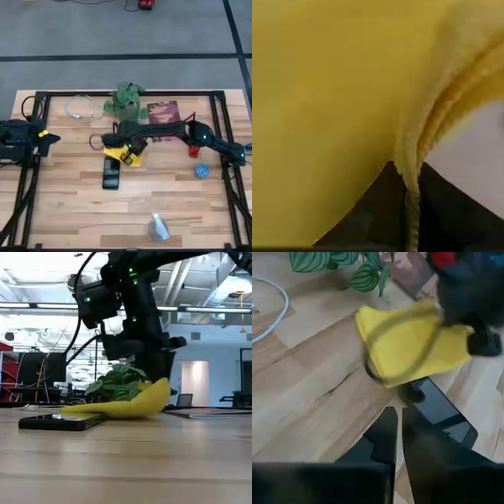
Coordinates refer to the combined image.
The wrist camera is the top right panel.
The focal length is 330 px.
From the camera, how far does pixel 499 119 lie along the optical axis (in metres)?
0.15

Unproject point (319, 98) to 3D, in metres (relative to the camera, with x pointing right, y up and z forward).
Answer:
(-0.022, 0.010, 0.125)

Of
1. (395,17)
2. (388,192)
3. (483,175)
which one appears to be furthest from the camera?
(483,175)

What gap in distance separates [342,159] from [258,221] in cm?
4.4

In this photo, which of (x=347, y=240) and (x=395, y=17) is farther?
(x=395, y=17)

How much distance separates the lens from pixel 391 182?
86 mm

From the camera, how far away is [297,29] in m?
0.12

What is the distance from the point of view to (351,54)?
122 mm

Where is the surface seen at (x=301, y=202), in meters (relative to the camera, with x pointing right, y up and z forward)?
(-0.032, -0.032, 0.138)

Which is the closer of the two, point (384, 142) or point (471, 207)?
point (471, 207)

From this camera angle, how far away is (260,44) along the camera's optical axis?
0.12 meters

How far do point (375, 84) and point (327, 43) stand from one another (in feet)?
0.08

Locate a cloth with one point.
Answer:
[412, 155]

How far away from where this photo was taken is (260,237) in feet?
0.46

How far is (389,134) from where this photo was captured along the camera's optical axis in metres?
0.14

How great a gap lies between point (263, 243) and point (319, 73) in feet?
0.25

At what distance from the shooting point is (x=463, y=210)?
71 mm

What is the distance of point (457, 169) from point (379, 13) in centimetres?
8.7
